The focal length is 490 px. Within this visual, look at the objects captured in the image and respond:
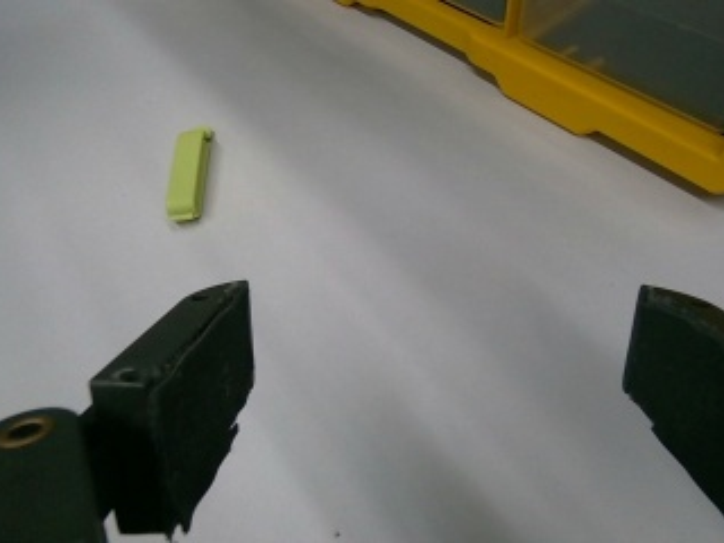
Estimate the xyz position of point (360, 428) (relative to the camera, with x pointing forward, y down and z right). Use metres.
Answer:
(0.165, 0.053, 0.000)

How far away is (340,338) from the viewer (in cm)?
18.7

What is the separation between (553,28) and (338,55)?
5.11 inches

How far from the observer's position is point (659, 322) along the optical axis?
0.288 feet

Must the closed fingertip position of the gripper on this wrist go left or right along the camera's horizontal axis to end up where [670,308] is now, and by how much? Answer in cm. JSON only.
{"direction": "right", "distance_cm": 4.0}

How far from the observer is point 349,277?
0.20 meters

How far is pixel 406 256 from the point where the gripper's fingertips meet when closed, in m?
0.10

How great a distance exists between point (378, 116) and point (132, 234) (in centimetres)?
13.6

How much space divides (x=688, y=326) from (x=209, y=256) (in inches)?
7.30

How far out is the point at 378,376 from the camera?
175mm

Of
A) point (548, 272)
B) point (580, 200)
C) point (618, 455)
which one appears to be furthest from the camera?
point (580, 200)

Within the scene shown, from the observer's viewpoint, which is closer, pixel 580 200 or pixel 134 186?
pixel 580 200

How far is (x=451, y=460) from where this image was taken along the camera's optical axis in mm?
155

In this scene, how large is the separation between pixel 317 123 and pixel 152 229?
0.10 metres

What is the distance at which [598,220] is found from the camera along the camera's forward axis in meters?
0.20

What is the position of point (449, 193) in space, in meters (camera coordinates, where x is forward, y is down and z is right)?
(0.224, -0.036, 0.040)

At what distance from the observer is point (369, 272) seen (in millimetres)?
203

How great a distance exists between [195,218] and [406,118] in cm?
11.8

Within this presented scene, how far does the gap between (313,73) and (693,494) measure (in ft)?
0.90

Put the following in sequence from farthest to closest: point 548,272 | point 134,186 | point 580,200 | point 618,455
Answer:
1. point 134,186
2. point 580,200
3. point 548,272
4. point 618,455

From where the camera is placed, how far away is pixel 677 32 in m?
0.19

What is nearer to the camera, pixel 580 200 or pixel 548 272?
pixel 548 272

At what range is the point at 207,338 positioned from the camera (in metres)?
0.08

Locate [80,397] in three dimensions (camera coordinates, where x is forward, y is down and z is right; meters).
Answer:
(0.186, 0.046, -0.103)

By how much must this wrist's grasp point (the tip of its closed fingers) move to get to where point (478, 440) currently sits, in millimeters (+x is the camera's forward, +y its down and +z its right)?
(46, 48, 22)

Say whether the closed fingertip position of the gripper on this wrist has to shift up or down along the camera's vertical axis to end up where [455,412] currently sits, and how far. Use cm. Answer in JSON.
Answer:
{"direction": "down", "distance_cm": 4.1}
